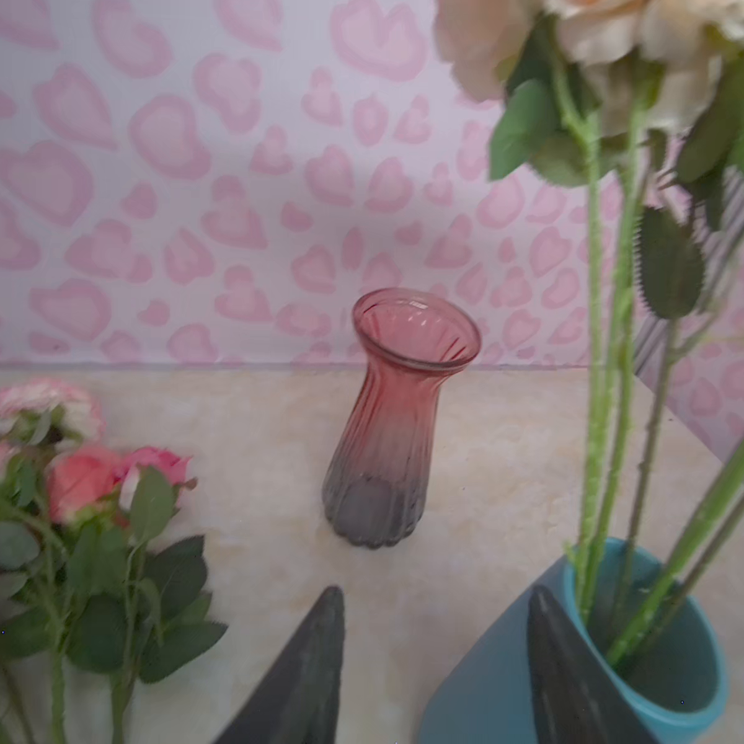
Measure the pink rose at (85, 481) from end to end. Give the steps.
Actual size ≈ 5.6 cm
Opposite edges: (84, 445), (86, 517)
Size in pixels = √((86 − 84)² + (517 − 445)²) = 72 px
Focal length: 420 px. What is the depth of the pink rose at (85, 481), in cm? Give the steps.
Distance = focal length × actual size / size in pixels = 420 × 5.6 / 72 = 32.7 cm
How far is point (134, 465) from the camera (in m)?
0.341
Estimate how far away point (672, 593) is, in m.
0.189
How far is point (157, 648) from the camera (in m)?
0.289
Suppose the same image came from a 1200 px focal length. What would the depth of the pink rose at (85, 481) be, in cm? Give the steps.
Distance = focal length × actual size / size in pixels = 1200 × 5.6 / 72 = 93.3 cm
